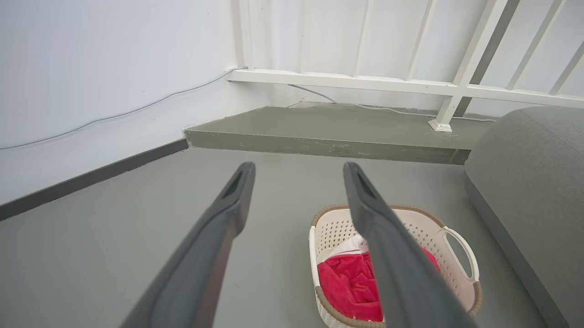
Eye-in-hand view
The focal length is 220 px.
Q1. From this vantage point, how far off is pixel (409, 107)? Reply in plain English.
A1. Pixel (409, 107) is at a depth of 1.061 m.

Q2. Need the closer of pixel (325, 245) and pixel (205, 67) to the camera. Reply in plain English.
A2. Of pixel (325, 245) and pixel (205, 67), the camera is closer to pixel (325, 245).

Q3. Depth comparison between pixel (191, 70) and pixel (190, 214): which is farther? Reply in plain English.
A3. Between pixel (191, 70) and pixel (190, 214), the one lying at greater depth is pixel (191, 70).

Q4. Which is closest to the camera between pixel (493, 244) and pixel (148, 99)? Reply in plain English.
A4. Between pixel (493, 244) and pixel (148, 99), the one closer to the camera is pixel (493, 244).

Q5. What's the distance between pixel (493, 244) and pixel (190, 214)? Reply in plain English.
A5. Pixel (493, 244) and pixel (190, 214) sit about 0.812 m from each other.

